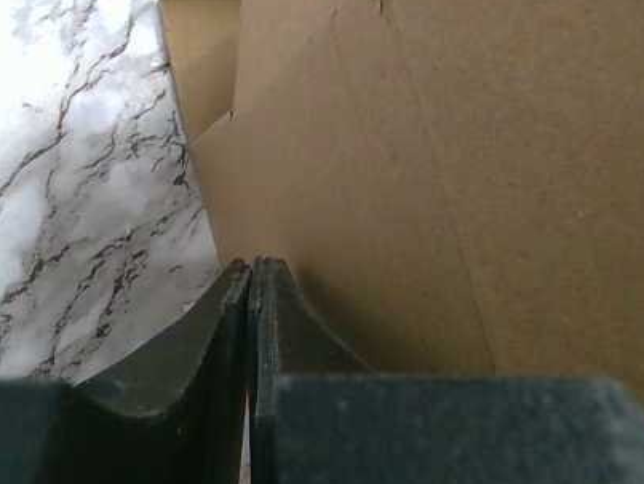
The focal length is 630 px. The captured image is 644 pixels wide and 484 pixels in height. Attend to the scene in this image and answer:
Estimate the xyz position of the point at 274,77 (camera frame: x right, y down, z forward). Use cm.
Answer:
(-1.2, -4.0, 15.1)

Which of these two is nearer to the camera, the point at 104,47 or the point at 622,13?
the point at 622,13

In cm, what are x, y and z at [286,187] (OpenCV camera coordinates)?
(-0.9, -1.3, 15.3)

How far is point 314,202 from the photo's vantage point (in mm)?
141

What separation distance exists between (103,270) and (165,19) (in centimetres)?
8.6

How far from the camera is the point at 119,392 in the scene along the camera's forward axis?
0.070m

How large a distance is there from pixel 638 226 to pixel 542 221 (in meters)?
0.014

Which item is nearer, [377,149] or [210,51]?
[377,149]

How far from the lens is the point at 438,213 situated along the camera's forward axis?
10.5cm

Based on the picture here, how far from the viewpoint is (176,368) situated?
0.083m

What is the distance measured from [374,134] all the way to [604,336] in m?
0.055

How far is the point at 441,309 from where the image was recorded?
10.8 centimetres

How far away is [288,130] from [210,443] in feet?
0.315

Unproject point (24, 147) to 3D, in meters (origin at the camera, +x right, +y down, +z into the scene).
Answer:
(-0.088, -0.028, 0.179)

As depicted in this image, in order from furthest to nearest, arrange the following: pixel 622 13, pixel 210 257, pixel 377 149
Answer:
pixel 210 257
pixel 377 149
pixel 622 13

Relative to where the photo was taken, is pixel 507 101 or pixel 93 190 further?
pixel 93 190

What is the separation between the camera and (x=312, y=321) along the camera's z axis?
103 millimetres

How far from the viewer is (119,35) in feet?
0.656

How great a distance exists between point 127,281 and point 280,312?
10.1cm

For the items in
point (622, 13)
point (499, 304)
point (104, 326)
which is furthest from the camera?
point (104, 326)

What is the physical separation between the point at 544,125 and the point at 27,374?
153 millimetres

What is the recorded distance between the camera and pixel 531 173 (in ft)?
0.283

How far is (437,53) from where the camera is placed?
9.9 centimetres
